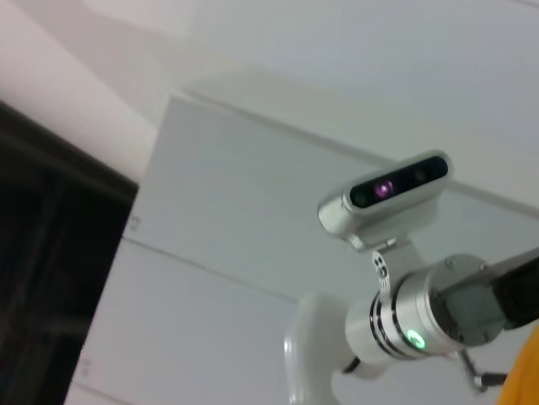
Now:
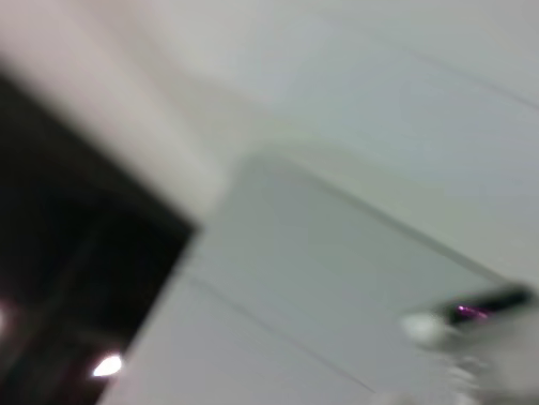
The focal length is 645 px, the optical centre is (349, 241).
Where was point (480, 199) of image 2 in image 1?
[419, 100]
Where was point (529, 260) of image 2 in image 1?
[481, 157]
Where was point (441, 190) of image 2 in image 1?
[378, 97]
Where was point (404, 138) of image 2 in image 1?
[329, 46]
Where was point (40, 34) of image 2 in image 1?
out of view
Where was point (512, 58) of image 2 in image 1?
out of view
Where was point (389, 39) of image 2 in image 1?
out of view
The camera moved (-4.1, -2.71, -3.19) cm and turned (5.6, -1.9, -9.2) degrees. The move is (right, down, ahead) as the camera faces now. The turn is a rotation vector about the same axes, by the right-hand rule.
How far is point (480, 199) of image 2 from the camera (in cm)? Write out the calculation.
In image 1: (419, 100)
Lens distortion: small
Without the rotation = (419, 100) rotated by (-5.6, 1.9, 9.2) degrees = (456, 179)
Disparity in x = 456 − 480 = -24 px
Pixels from centre = 456 − 349 = 107 px
Depth = (focal length × move right − pixels from centre × move ahead) / disparity = (645 × (-4.1) − 107 × (-3.19)) / (-24) = (-2644.5 − (-341.33)) / (-24) = -2303.17 / (-24) = 96.0 cm
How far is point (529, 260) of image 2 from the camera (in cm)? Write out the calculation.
In image 1: (481, 157)
Lens distortion: small
Without the rotation = (481, 157) rotated by (-5.6, 1.9, 9.2) degrees = (509, 244)
Disparity in x = 509 − 529 = -20 px
Pixels from centre = 509 − 349 = 160 px
Depth = (focal length × move right − pixels from centre × move ahead) / disparity = (645 × (-4.1) − 160 × (-3.19)) / (-20) = (-2644.5 − (-510.4)) / (-20) = -2134.1 / (-20) = 106.7 cm
